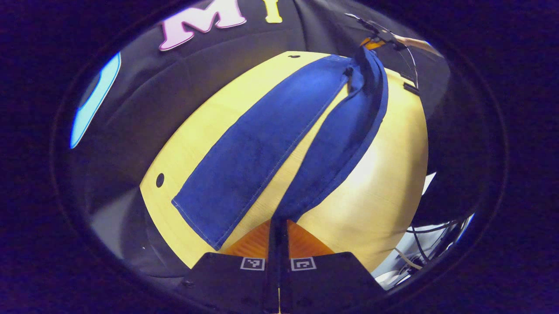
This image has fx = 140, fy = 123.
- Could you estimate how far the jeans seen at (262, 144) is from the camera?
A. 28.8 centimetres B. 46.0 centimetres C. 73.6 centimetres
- A
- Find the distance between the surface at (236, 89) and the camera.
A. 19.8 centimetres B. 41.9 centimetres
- B
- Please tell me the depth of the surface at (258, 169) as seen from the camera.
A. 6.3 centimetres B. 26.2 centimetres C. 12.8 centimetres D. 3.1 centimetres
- B
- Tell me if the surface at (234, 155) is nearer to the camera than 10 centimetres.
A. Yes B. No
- B
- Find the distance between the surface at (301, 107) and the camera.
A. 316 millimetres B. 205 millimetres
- A
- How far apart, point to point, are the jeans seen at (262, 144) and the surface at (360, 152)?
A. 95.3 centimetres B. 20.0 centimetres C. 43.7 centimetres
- B
